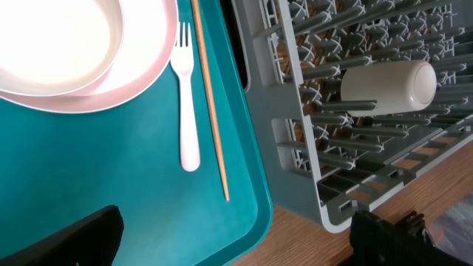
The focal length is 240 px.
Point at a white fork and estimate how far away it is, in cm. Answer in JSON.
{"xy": [182, 52], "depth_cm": 25.7}
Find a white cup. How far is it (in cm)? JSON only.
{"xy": [395, 83], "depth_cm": 27.0}
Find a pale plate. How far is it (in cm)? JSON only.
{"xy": [151, 15], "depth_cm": 24.1}
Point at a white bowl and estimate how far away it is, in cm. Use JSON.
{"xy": [61, 34], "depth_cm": 21.2}
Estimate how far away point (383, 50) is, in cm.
34.5
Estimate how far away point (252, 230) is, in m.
0.324
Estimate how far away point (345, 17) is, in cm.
26.7
